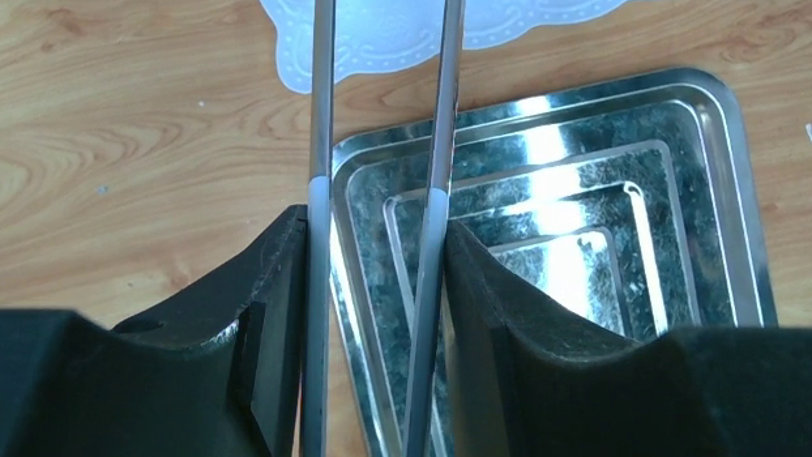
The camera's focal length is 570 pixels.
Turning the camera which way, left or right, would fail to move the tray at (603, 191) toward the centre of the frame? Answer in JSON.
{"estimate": "left"}
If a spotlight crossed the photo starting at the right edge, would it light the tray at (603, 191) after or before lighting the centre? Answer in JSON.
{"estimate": "before"}
